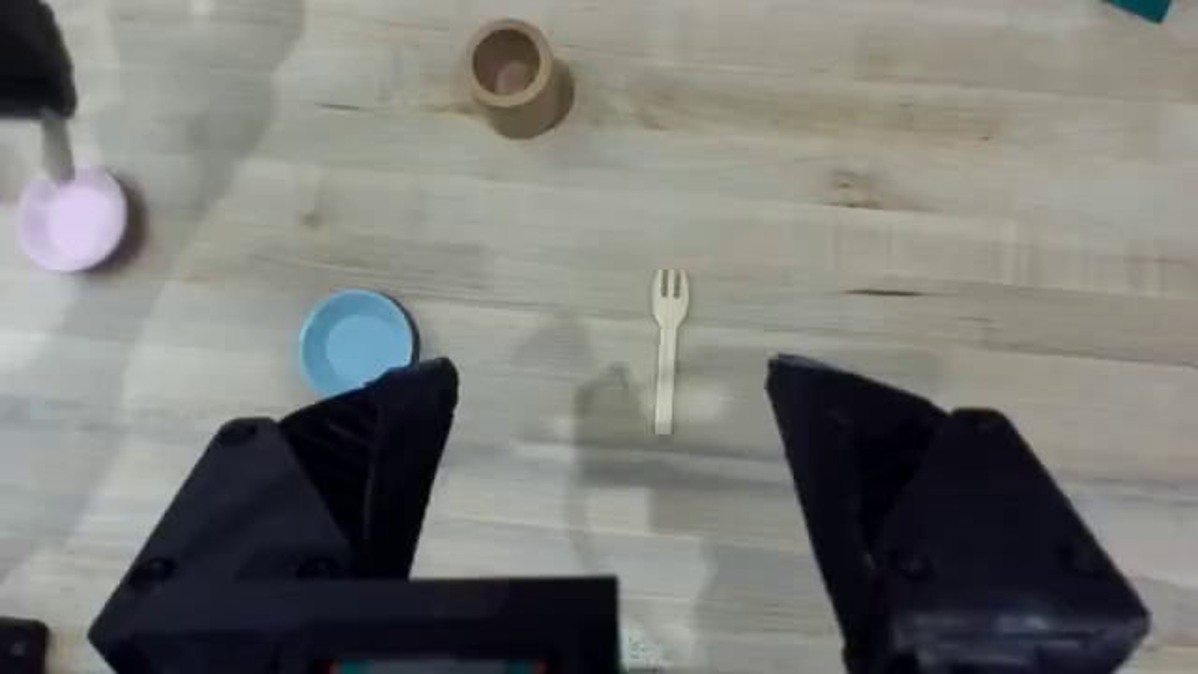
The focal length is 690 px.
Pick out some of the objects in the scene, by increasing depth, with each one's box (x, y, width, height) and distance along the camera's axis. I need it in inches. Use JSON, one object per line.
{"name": "wooden cup", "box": [464, 19, 109, 120], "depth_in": 18.4}
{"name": "wooden fork", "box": [651, 270, 38, 164], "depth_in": 18.7}
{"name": "teal object", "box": [300, 290, 117, 107], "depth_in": 18.8}
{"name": "pink bowl", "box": [17, 168, 110, 103], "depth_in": 19.2}

